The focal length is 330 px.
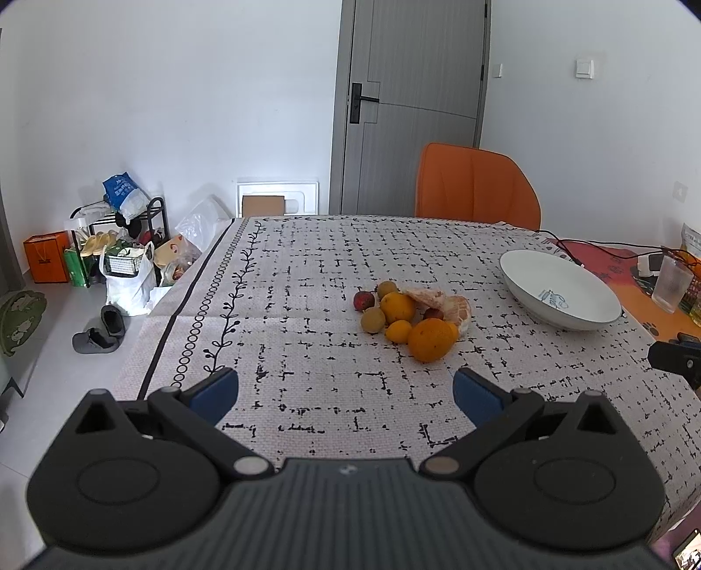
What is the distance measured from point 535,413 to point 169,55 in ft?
6.779

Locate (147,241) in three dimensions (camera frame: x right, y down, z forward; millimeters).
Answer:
(-1127, -290, 1571)

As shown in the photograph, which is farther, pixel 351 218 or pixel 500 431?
pixel 351 218

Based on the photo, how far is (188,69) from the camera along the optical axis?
1319 millimetres

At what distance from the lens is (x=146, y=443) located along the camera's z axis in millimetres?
58

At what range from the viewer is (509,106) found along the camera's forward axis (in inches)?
53.93

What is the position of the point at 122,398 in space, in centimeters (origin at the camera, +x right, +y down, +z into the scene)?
(-19.7, 9.2, 22.3)

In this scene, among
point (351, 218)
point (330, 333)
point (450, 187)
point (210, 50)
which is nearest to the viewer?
point (330, 333)

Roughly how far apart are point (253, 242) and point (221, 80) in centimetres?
147.7

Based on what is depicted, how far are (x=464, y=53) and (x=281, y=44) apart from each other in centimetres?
104.2

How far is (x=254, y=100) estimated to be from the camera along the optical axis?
1.485 m

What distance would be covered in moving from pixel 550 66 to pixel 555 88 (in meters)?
0.120

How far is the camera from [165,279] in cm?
156.7

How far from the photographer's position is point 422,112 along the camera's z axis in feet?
5.299

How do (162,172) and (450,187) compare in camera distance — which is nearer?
(450,187)

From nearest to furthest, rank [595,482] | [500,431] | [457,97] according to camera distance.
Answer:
[595,482] < [500,431] < [457,97]

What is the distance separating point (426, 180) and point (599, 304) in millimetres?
579

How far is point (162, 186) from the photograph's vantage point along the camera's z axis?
1643mm

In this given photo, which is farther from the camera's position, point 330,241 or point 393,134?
point 393,134

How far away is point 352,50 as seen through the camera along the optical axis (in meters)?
1.395

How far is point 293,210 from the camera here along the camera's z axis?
181.2 cm

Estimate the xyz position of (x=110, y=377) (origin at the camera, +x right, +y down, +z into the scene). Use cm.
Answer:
(-104.1, 36.9, 111.6)

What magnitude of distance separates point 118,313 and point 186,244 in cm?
53.9
